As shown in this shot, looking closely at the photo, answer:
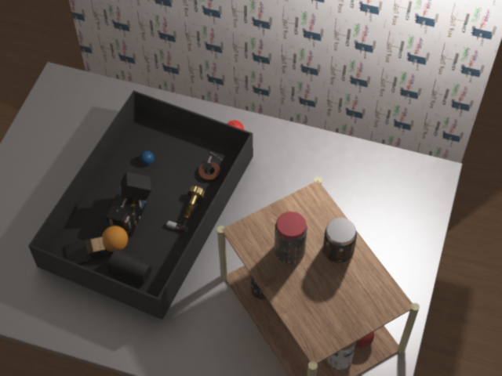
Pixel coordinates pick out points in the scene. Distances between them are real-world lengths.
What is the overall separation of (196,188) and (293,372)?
61.8 cm

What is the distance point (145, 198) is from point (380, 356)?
78.6 centimetres

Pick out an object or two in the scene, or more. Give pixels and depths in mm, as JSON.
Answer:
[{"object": "box", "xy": [125, 212], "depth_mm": 2582}, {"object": "ball", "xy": [147, 157], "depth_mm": 2736}]

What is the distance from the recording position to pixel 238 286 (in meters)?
2.532

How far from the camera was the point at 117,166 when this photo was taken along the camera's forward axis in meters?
2.766

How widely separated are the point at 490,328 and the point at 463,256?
31.1 centimetres

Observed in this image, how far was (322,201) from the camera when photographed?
238.4 centimetres

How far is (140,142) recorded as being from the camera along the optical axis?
2815mm

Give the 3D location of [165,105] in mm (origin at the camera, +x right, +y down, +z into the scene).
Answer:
(-260, -251, 2761)

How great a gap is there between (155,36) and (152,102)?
40.0 centimetres

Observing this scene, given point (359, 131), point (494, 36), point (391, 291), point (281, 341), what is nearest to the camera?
point (391, 291)

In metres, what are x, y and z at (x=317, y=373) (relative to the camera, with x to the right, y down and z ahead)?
(0.174, 0.486, 2.390)

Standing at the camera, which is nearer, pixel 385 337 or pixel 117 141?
pixel 385 337

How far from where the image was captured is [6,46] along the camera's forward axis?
13.622 ft

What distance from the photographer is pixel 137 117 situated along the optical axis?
2.871m

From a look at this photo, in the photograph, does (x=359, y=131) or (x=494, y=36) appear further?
(x=359, y=131)

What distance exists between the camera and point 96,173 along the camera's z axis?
272.8 cm

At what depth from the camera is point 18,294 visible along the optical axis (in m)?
2.532
